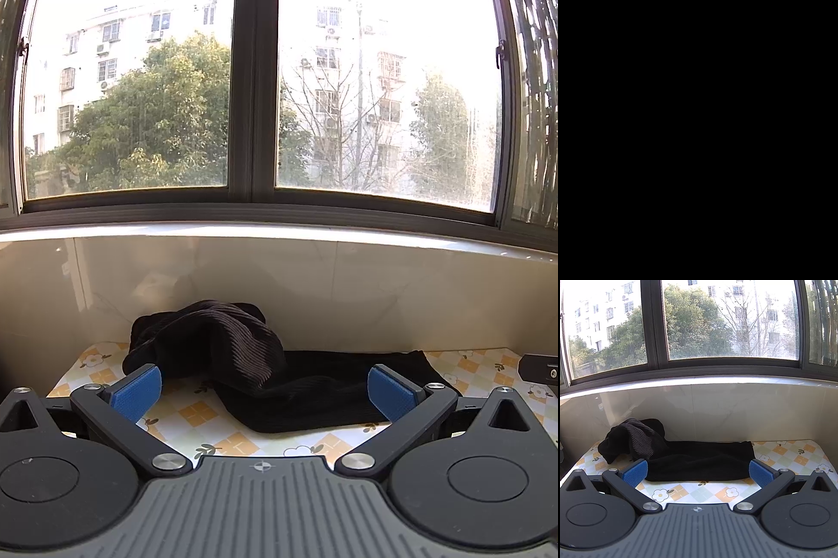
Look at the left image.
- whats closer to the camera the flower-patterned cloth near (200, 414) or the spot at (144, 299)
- the flower-patterned cloth near (200, 414)
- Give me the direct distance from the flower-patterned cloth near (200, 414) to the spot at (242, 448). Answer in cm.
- 8 cm
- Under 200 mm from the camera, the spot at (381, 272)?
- no
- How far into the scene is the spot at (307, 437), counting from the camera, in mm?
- 353 mm
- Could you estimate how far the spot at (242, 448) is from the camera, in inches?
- 13 in
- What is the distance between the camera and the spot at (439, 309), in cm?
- 51 cm
